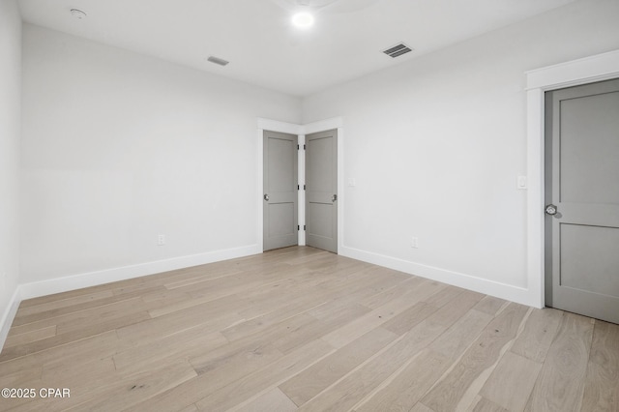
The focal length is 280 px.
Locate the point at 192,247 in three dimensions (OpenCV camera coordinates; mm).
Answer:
(-1670, 589, 4043)

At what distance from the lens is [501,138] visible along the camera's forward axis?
2.91 m

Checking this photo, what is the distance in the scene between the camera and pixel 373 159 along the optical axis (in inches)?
163

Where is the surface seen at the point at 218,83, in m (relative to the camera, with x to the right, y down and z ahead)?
(-1.36, -1.83, 4.21)

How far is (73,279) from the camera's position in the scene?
313cm

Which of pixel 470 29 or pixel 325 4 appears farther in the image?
pixel 470 29

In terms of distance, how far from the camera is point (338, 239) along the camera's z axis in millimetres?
4711

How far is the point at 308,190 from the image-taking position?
528cm

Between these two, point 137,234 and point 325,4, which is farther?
point 137,234

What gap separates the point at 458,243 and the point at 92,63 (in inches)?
184

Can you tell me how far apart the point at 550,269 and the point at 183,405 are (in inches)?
128

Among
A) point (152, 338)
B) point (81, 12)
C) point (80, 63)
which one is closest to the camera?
point (152, 338)

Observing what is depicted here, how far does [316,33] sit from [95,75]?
2552mm

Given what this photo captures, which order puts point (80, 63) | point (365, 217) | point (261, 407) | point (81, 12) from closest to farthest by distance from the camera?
point (261, 407) < point (81, 12) < point (80, 63) < point (365, 217)

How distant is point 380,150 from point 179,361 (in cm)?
340

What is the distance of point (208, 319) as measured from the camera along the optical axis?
2482mm

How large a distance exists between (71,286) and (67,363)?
5.30 ft

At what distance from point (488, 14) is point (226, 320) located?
3714mm

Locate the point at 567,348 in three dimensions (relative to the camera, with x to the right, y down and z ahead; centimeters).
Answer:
(187, 103, 204)

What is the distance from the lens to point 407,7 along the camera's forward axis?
2.56m

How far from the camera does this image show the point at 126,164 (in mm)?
3439

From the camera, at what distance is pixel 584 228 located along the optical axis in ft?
8.31

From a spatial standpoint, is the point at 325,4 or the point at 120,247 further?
the point at 120,247
